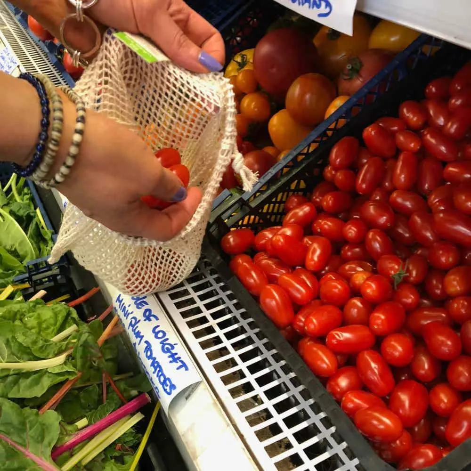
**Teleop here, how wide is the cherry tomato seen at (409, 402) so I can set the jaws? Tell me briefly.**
Around 31 mm, I'd say.

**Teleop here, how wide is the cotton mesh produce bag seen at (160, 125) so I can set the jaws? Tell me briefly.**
Around 208 mm, I'd say.

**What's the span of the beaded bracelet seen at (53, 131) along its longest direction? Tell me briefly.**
68 mm or so.

